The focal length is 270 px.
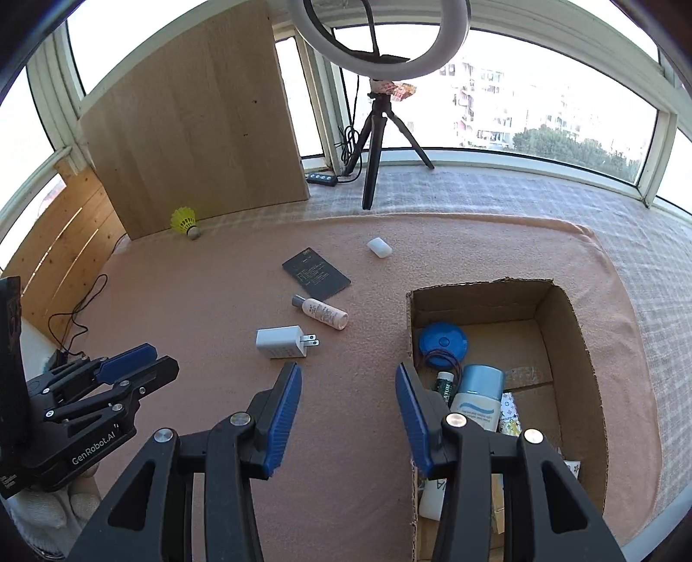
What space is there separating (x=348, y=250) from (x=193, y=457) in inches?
13.03

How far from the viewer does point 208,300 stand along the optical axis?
1.183 ft

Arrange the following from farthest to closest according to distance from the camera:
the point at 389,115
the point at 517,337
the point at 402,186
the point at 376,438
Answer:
1. the point at 402,186
2. the point at 389,115
3. the point at 517,337
4. the point at 376,438

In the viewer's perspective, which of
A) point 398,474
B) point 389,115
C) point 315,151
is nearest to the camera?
point 398,474

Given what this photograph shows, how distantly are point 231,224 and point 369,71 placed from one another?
0.37 metres

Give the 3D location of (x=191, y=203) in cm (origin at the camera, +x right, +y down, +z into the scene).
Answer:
(-33.8, -20.8, 48.1)

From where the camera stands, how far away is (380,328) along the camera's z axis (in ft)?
0.95

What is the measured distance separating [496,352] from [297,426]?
21.7cm

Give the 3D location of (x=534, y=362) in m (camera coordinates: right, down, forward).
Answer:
(0.197, 0.066, 0.225)

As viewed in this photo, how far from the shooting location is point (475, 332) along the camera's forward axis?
10.26 inches

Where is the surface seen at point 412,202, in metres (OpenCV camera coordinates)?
(0.109, -0.162, 0.416)

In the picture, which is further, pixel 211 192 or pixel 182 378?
pixel 211 192

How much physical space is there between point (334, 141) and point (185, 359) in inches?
17.62

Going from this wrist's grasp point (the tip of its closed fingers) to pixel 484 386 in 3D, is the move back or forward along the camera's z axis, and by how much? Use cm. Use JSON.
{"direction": "forward", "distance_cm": 7.0}

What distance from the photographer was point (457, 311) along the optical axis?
253 mm

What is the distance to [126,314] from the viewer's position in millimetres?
383

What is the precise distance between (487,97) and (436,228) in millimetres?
347

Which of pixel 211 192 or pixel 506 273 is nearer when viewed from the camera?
pixel 506 273

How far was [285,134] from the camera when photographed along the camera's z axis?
0.38 metres

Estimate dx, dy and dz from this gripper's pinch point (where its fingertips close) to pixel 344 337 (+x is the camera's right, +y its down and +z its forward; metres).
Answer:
(-0.004, 0.005, 0.162)

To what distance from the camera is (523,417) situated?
7.83 inches

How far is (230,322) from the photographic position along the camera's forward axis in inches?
12.97

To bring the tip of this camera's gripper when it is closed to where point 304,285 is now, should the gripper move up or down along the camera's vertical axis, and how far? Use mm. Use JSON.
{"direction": "up", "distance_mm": 55}

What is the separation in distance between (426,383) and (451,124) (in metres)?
0.51

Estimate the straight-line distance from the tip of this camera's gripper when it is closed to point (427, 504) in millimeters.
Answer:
145

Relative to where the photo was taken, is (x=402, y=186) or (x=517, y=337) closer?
(x=517, y=337)

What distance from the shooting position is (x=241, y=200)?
0.47 meters
